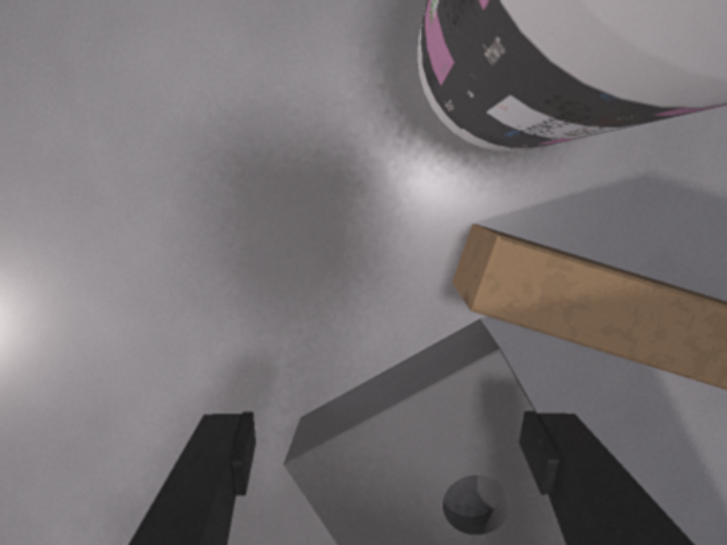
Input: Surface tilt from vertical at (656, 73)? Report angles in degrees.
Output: 0°.
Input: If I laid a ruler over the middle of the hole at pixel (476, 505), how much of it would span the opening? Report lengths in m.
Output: 0.019 m.
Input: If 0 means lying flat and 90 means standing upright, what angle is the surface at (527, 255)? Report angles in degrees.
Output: 2°.
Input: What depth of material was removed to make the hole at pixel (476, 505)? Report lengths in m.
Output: 0.009 m.
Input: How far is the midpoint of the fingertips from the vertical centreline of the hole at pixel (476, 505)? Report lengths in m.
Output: 0.046 m.
